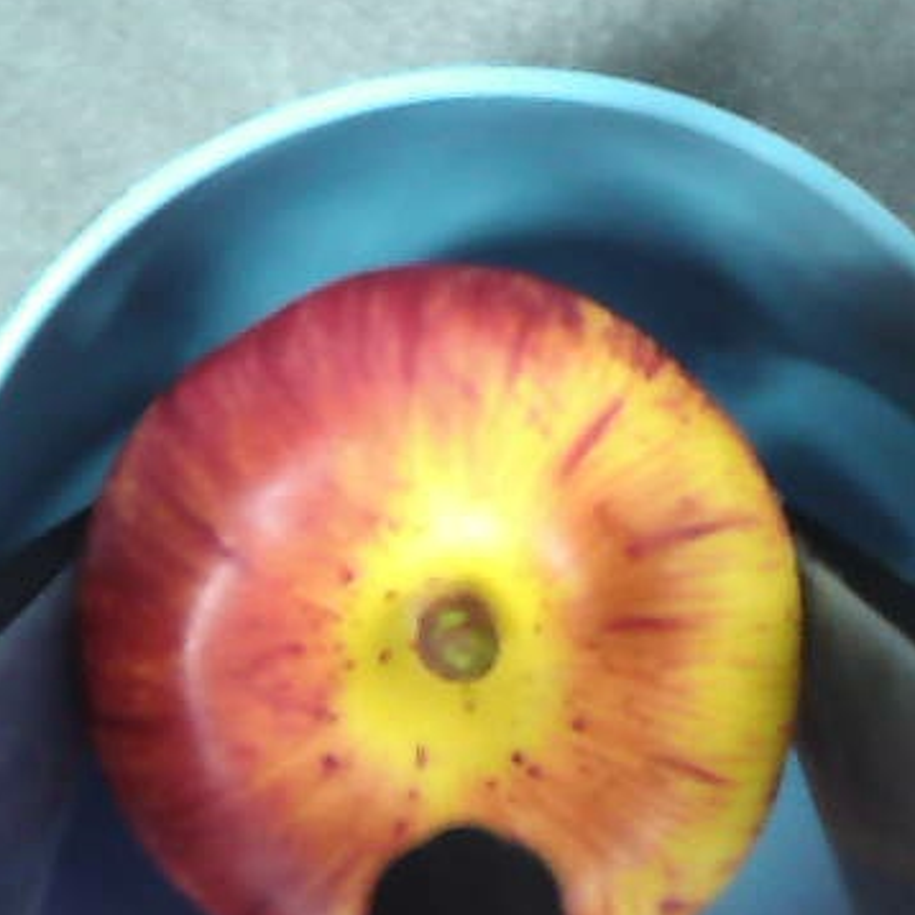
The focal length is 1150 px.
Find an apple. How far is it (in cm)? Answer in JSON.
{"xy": [438, 561], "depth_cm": 9.5}
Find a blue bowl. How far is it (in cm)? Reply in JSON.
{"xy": [880, 399], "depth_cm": 13.8}
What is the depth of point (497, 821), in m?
0.09
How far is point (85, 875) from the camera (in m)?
0.13
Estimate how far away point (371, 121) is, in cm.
12.0
